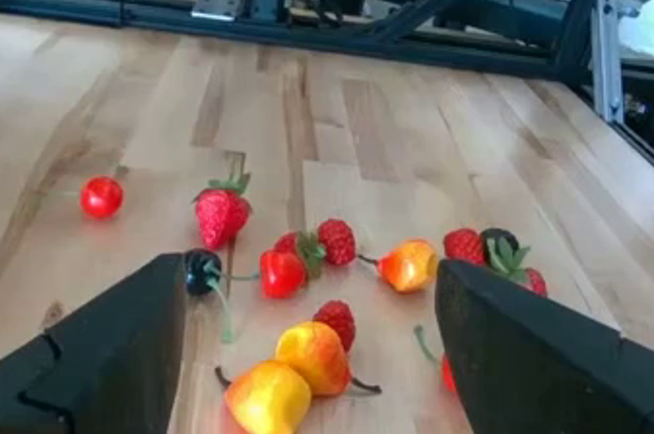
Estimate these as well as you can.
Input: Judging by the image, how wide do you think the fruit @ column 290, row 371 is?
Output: About 3 centimetres, judging by the image.
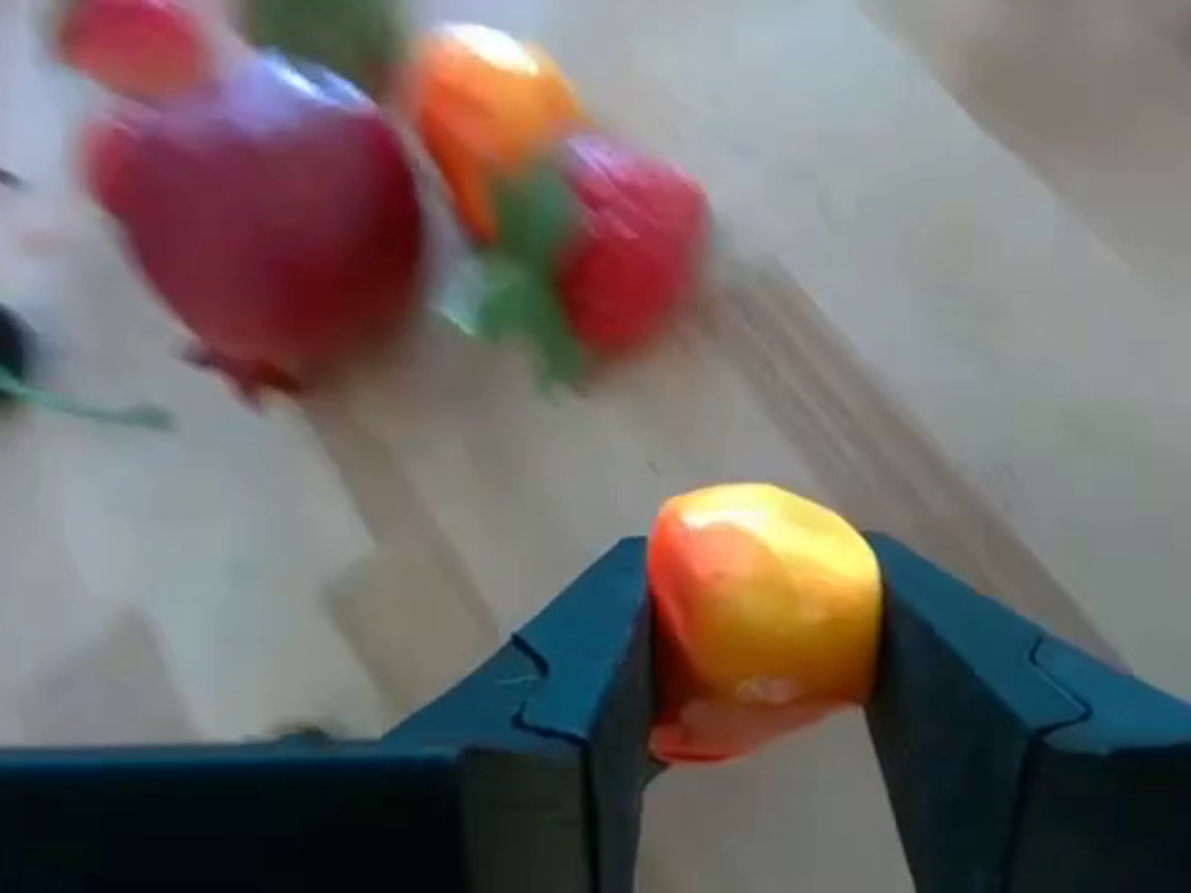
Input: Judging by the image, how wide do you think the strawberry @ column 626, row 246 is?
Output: About 3 centimetres, judging by the image.
